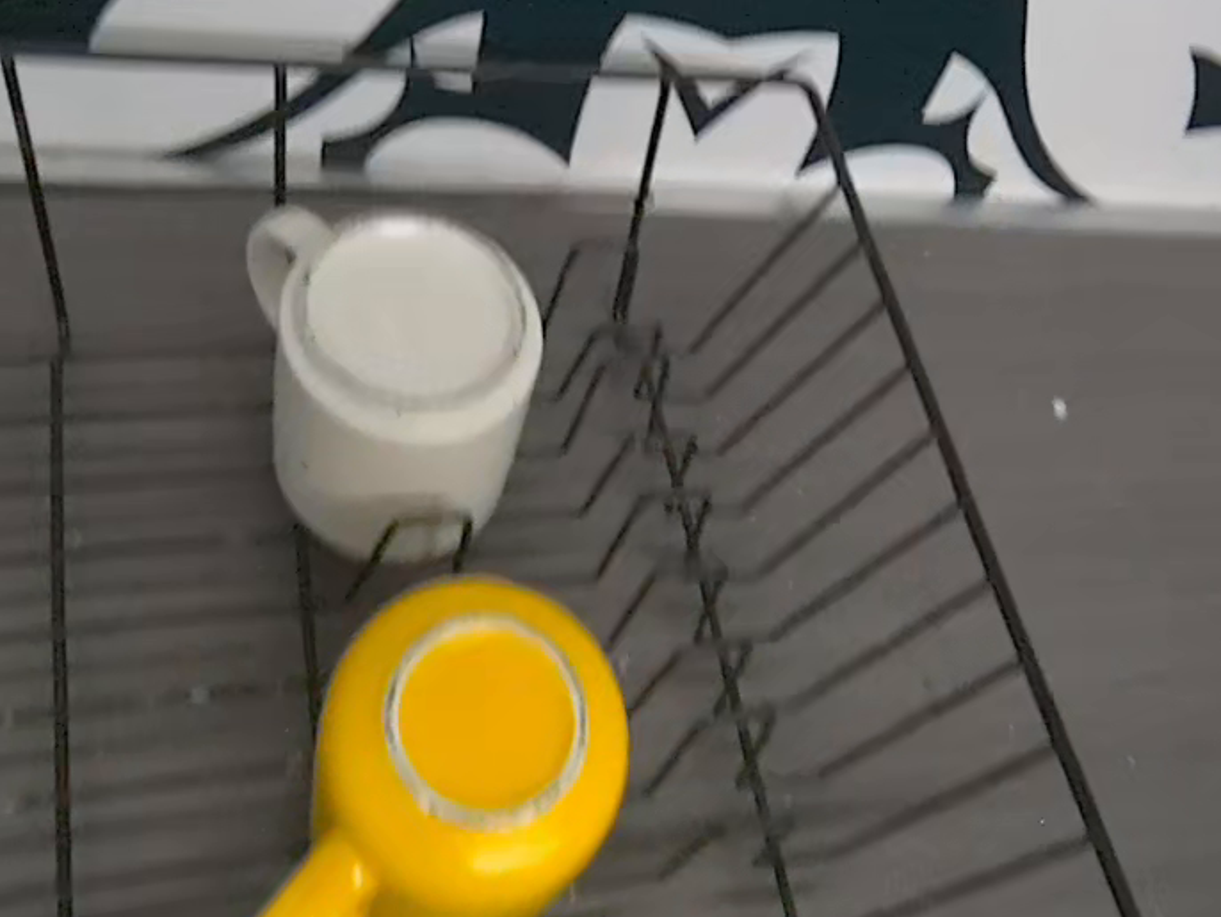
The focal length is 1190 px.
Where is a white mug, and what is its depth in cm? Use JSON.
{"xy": [404, 312], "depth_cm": 37.0}
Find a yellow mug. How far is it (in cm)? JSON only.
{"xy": [476, 698], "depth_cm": 29.6}
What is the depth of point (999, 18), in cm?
57.6
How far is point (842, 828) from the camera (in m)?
0.446
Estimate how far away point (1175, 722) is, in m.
0.512
